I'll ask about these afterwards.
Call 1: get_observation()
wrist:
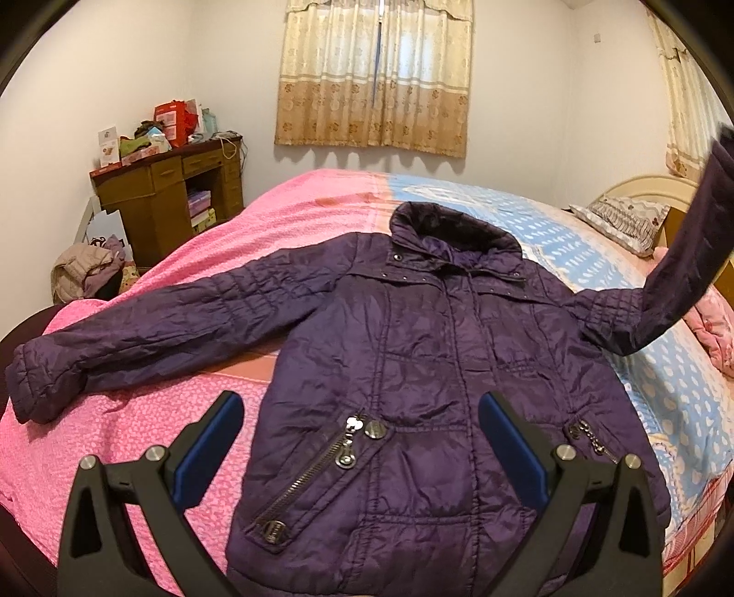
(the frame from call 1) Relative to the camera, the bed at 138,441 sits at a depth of 19.1 centimeters.
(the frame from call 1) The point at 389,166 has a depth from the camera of 196.6 centimeters.
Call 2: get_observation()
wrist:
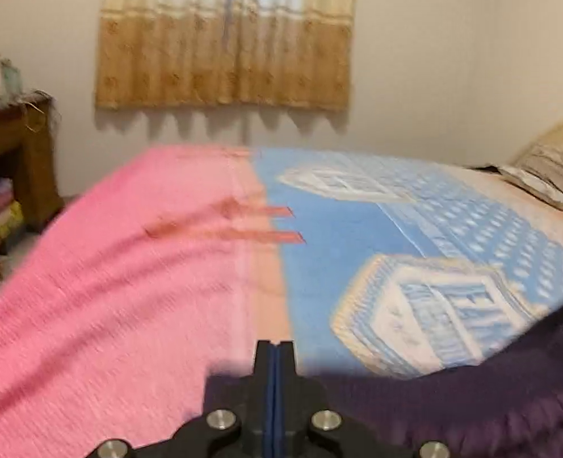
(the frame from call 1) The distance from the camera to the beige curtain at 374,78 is 151.8 centimeters.
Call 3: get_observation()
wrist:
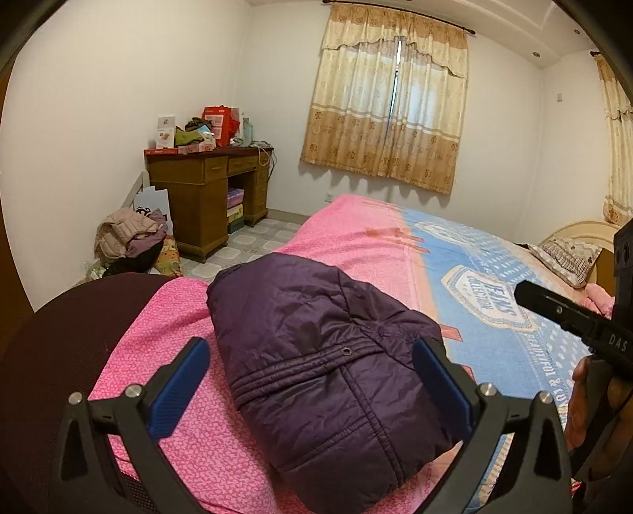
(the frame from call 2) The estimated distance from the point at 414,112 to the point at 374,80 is 35.1 centimeters.
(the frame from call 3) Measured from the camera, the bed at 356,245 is 68.2 centimeters away.
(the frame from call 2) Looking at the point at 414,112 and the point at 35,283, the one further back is the point at 414,112.
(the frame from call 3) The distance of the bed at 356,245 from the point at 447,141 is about 191.8 centimeters.
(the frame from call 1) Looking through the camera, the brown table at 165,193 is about 119.7 centimeters away.
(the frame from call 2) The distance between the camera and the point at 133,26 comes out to 167.4 centimeters.
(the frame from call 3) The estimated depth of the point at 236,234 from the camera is 209.4 centimeters.
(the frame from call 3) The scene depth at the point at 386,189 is 221.1 centimeters.
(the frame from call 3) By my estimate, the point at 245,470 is 17.6 centimeters from the camera.
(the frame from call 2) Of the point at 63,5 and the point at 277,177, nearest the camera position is the point at 277,177.
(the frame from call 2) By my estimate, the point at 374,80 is 206.4 centimeters from the camera.
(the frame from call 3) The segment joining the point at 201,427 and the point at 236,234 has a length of 201.0 centimeters.
